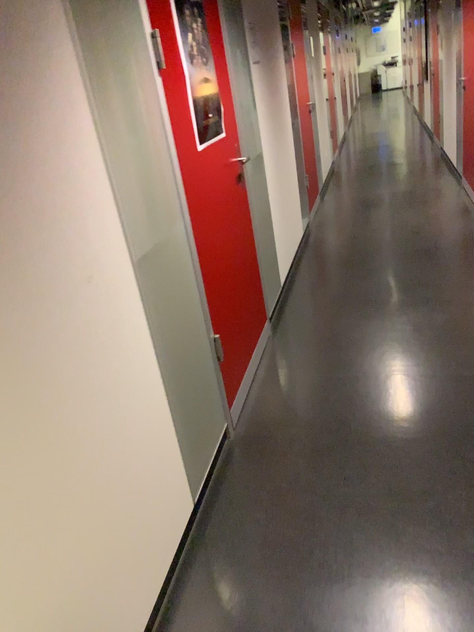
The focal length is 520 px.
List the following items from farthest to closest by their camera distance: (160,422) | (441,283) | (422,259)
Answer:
(422,259) > (441,283) > (160,422)

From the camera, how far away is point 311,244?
4805 millimetres

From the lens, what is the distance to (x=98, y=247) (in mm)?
1357

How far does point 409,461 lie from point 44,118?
1718 millimetres

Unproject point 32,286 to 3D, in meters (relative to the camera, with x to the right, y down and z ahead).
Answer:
(-0.42, -0.05, 1.09)

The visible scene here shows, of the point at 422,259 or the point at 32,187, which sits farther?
the point at 422,259

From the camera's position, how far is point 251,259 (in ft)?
9.63

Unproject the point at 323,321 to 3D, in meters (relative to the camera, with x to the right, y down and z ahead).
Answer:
(0.55, 0.07, 3.27)

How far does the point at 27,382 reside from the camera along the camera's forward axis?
106 cm

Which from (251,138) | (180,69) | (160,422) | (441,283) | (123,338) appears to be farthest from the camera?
(441,283)

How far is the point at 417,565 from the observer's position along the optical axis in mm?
1610

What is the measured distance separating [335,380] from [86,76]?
1828mm

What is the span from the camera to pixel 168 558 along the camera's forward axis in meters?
1.67

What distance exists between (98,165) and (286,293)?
8.21 feet

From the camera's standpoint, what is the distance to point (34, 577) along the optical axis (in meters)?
1.05

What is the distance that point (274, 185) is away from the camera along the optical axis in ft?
11.9

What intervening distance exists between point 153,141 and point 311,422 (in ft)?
4.51

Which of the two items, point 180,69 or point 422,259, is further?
point 422,259

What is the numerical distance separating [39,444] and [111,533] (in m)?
0.40

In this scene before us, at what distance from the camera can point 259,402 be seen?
2.56 meters

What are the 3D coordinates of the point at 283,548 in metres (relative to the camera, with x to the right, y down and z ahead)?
(0.16, 0.79, 1.74)

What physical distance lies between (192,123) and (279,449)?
1388 mm

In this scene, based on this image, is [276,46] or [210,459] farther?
[276,46]
